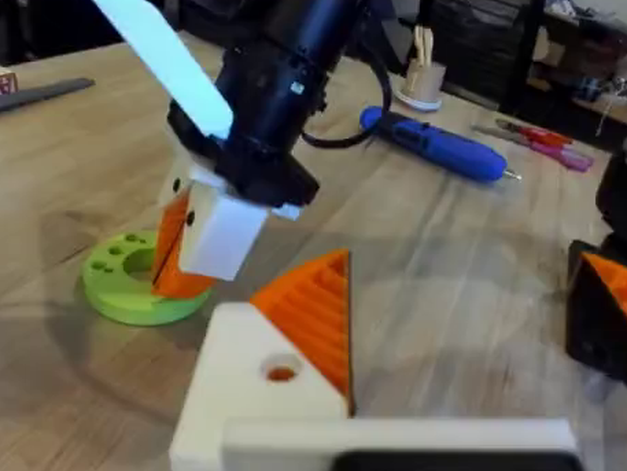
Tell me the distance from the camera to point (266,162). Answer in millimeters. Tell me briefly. Roughly 272mm from the viewpoint.
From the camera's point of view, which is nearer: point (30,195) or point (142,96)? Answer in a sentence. Point (30,195) is the nearer one.
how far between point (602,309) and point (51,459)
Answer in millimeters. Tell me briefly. 272mm or so.
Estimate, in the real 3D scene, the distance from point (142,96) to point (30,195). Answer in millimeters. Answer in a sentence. It's about 249mm.
